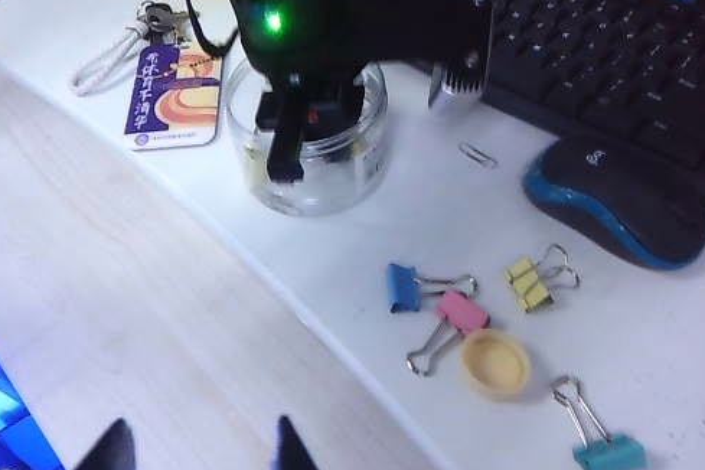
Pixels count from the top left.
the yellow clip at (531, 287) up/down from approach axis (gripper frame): 15.5 cm down
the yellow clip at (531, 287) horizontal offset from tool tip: 14.4 cm right
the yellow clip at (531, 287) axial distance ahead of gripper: 20.7 cm
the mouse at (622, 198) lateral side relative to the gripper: Right
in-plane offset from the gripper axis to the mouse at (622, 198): 19.1 cm right, 11.4 cm down
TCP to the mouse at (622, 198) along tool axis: 23.3 cm
